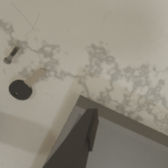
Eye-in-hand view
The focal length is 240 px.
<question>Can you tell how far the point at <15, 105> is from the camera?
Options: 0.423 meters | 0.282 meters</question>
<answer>0.282 meters</answer>
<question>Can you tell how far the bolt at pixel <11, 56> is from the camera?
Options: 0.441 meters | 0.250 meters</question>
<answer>0.250 meters</answer>
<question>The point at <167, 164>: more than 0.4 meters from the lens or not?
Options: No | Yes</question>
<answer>No</answer>
